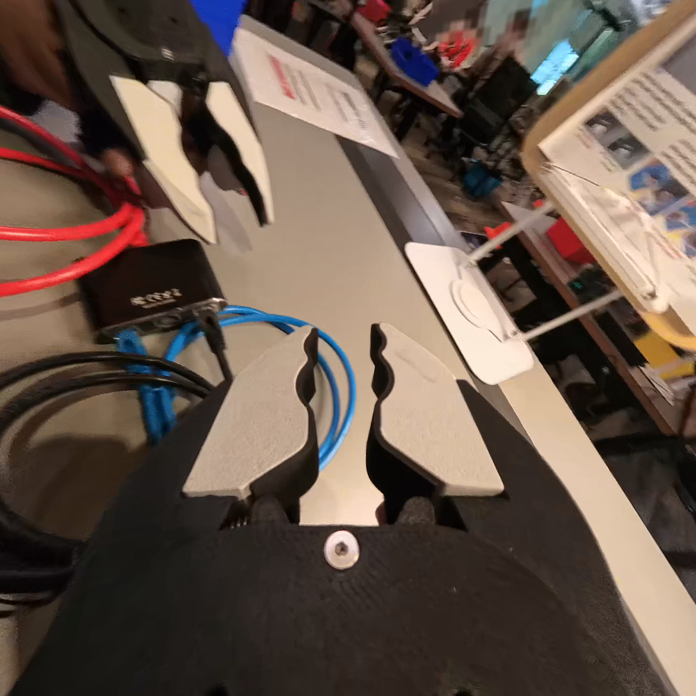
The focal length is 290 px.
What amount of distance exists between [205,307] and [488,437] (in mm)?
184

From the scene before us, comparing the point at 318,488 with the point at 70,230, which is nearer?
the point at 70,230

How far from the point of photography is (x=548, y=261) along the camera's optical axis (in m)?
1.352

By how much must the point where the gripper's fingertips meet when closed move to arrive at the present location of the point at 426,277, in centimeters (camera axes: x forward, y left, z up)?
(26.3, -11.1, 9.0)

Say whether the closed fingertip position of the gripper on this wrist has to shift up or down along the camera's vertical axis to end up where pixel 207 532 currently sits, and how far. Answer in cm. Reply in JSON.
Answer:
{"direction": "down", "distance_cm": 4.4}

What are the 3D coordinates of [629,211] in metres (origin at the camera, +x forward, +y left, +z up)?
(0.322, -0.311, 0.151)

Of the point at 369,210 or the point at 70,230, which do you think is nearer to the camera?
the point at 70,230

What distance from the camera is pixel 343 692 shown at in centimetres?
3.7

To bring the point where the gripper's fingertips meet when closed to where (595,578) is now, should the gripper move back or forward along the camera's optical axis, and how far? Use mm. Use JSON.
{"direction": "back", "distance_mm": 95}

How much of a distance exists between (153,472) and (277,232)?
0.283m

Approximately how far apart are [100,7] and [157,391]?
0.204m

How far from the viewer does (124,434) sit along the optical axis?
16.7 centimetres

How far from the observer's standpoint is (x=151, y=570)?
0.166ft

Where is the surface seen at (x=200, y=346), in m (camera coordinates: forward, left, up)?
(0.211, 0.107, 0.001)

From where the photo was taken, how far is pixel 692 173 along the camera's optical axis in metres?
0.290

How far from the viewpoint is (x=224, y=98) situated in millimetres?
204

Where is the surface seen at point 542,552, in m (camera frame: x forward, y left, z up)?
(0.053, -0.035, -0.037)

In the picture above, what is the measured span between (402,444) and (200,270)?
0.184 m

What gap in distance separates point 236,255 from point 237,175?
6.6 cm

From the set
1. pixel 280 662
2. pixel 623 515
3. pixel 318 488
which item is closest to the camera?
pixel 280 662

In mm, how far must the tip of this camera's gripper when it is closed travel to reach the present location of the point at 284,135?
392

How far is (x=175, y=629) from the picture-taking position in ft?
0.136

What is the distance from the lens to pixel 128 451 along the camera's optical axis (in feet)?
0.537

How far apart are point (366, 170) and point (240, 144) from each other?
320 millimetres

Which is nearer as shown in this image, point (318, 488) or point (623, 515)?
point (318, 488)

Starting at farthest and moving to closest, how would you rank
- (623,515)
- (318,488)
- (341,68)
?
(341,68), (623,515), (318,488)

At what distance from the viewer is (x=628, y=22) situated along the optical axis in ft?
14.819
